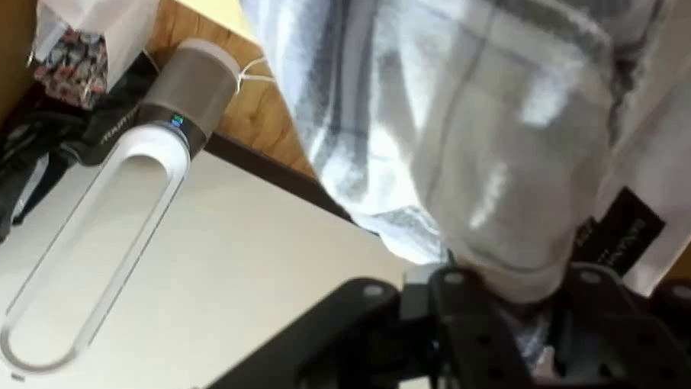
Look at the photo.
What distance separates the spot at column 369, row 354 from the white loop-shaped fan at pixel column 165, row 153 in centimetres?
Straight line: 153 centimetres.
If I drew a straight line from the spot at column 271, row 203 to the spot at column 309, row 200, how long would it be in centimetres?
Just about 14 centimetres.
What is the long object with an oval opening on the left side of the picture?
It is a bladeless fan with a white loop and a grey-brown base.
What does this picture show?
A black gripper holds a pale, striped cloth with a black label above a white surface, with a bladeless fan and some bagged items to the left.
For the log: distance between the spot at column 159, row 4 and the spot at column 40, row 94 in centimetres?
~44 centimetres
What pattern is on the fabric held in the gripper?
It has a plaid pattern of grey stripes on a whitish background.
